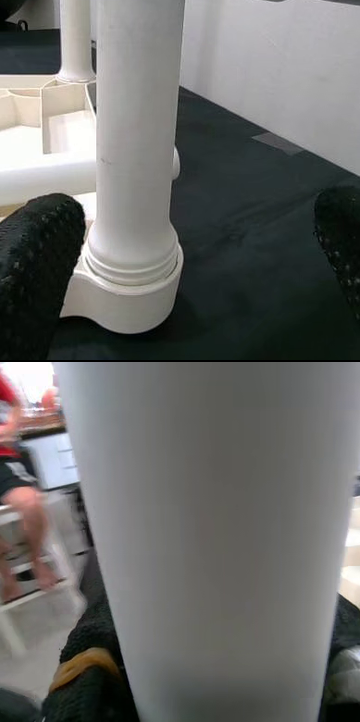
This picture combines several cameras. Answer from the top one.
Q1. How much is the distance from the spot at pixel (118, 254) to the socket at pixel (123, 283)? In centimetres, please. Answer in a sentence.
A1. The distance of the spot at pixel (118, 254) from the socket at pixel (123, 283) is about 1.6 cm.

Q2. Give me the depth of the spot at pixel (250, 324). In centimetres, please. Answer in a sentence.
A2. From the viewpoint of this photo, the spot at pixel (250, 324) is 22.9 cm away.

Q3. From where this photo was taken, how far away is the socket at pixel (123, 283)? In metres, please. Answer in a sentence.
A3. The distance from the camera to the socket at pixel (123, 283) is 0.202 m.

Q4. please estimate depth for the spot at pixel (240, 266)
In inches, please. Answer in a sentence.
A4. The spot at pixel (240, 266) has a depth from the camera of 10.7 in.

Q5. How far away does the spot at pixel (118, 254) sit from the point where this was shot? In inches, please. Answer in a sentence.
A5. The depth of the spot at pixel (118, 254) is 7.9 in.

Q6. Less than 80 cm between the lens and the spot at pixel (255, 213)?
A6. Yes.

